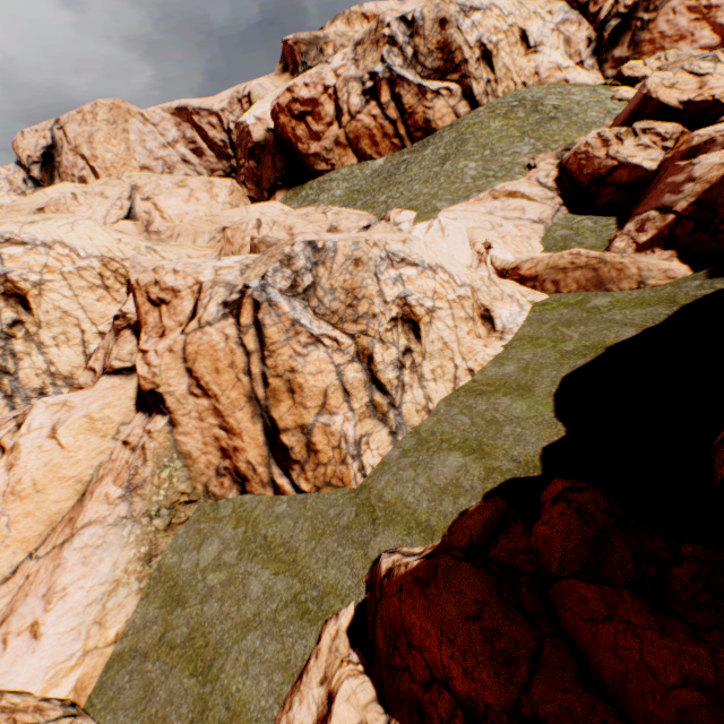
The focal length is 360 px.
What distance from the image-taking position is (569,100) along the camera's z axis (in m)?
40.1

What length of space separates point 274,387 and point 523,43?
202 ft

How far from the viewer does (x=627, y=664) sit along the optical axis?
18.2 feet

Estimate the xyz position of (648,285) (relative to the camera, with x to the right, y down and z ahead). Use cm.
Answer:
(1188, -316, 1499)

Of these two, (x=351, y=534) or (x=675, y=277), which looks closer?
(x=351, y=534)

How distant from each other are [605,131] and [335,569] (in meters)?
29.3

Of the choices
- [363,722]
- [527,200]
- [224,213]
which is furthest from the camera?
[224,213]

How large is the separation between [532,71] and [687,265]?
48.8 meters

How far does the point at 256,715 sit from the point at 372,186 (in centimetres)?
4320

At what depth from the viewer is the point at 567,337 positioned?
14.6 meters

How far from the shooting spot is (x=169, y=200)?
41.2m

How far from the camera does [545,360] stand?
13969mm

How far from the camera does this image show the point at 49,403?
16.6 m

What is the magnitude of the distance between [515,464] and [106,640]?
1359 centimetres

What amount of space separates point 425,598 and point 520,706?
2.29 meters

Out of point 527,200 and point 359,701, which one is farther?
point 527,200

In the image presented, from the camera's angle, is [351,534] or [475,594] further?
[351,534]

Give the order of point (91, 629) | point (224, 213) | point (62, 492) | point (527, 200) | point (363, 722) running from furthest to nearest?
1. point (224, 213)
2. point (527, 200)
3. point (62, 492)
4. point (91, 629)
5. point (363, 722)

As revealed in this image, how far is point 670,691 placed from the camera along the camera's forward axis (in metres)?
5.04

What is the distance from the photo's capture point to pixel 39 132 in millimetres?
71500

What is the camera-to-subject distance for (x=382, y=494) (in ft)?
38.7

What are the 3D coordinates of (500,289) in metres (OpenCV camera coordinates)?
(6.60, -3.48, 17.25)

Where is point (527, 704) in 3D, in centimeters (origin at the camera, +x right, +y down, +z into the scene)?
(250, 517, 546)
